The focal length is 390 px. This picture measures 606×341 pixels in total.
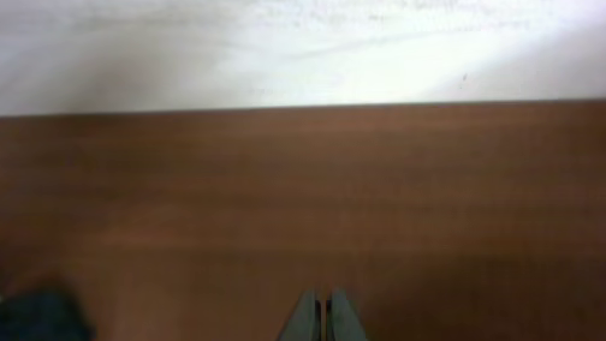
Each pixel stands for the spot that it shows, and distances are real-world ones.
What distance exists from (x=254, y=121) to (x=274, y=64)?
7.2 centimetres

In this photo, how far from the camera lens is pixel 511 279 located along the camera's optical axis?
0.282 meters

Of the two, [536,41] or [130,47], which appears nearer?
[536,41]

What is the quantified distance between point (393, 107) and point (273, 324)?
22.5cm

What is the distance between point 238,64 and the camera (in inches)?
14.14

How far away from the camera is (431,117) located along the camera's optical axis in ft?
1.193

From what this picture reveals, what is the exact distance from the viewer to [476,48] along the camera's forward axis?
1.014 feet

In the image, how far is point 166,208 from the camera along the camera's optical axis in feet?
1.226

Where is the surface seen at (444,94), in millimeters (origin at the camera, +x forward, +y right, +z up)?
(361, 134, 72)

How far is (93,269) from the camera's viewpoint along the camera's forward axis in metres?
0.358

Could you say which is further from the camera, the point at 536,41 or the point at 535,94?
the point at 535,94

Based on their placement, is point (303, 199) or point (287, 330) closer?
point (287, 330)

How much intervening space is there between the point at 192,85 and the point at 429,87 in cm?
22.9

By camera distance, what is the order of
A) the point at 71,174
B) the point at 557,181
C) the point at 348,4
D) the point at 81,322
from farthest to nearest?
1. the point at 71,174
2. the point at 81,322
3. the point at 557,181
4. the point at 348,4

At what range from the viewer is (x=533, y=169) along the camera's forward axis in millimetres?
318

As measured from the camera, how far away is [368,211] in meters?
0.331

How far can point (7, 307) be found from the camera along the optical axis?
0.341m

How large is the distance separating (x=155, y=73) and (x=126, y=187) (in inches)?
4.52

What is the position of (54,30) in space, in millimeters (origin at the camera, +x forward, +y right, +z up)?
(347, -212, 120)

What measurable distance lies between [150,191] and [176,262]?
81 millimetres

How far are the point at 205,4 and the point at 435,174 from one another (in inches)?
9.21

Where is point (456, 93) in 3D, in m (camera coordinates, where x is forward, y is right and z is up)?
(0.358, 0.144, 0.073)

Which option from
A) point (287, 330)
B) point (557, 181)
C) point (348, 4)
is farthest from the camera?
point (557, 181)
